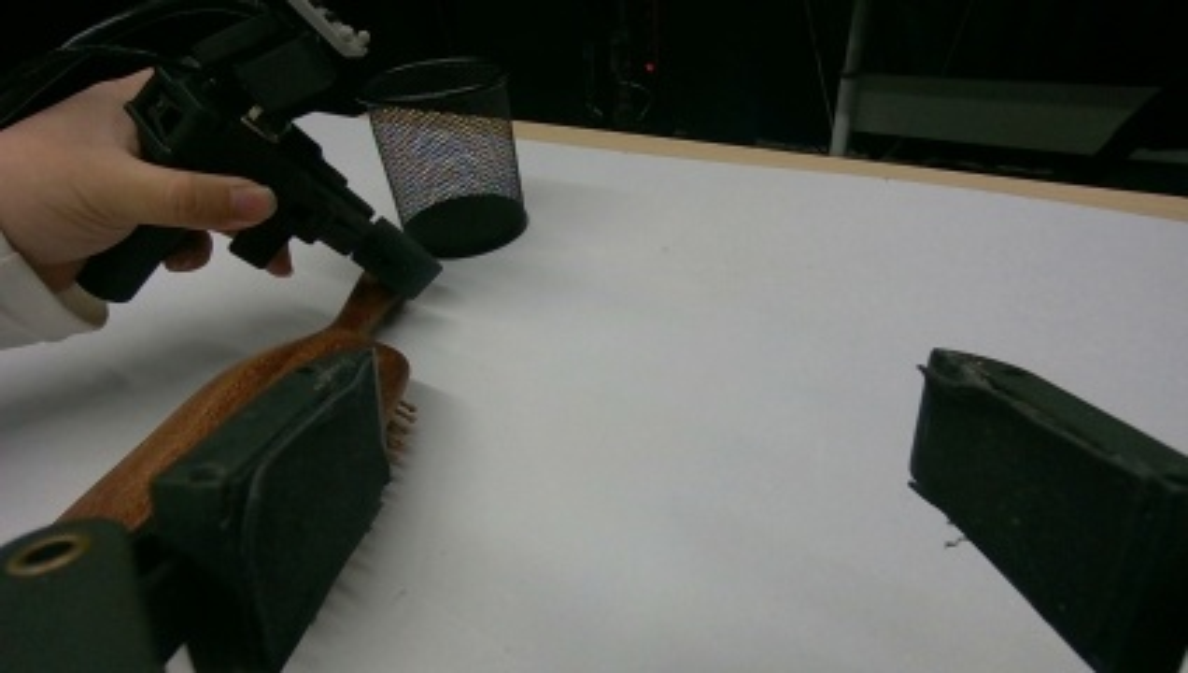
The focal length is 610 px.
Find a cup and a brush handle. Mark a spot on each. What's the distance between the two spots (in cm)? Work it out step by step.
Cup: pixel (438, 107), depth ≈ 32.3 cm
Brush handle: pixel (374, 301), depth ≈ 31.1 cm
Offset in the image plane ≈ 10.8 cm
Depth offset = 32.3 - 31.1 = 1.2 cm
Straight-line distance = √(offset in the image plane² + depth offset²) = √(10.8² + 1.2²) = 10.9 cm
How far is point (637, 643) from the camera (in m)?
0.176
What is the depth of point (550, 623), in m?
0.184
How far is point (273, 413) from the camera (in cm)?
7.0
